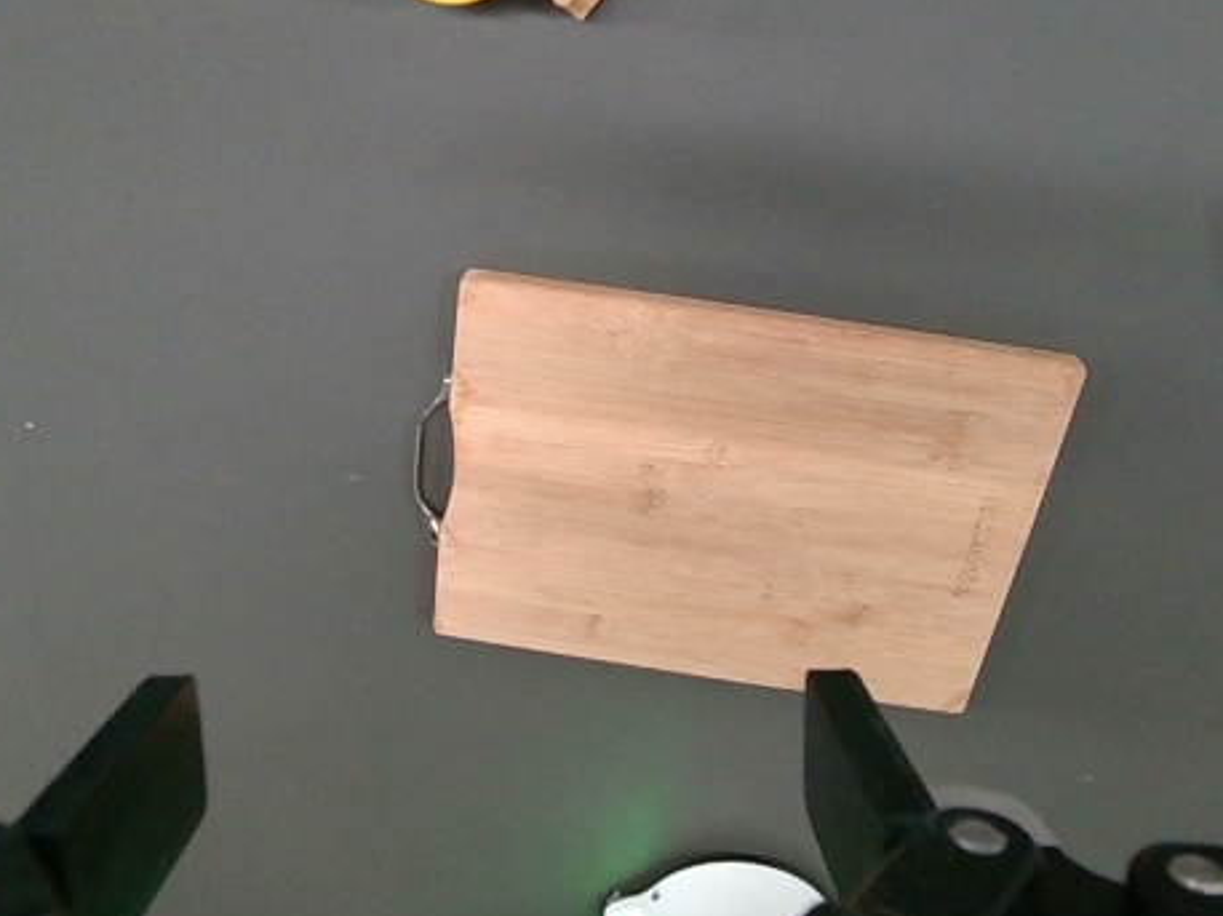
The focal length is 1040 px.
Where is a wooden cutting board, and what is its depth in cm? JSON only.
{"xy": [738, 495], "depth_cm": 58.6}
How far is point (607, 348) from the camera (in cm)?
56.0
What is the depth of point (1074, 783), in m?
0.660
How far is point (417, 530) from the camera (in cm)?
63.0
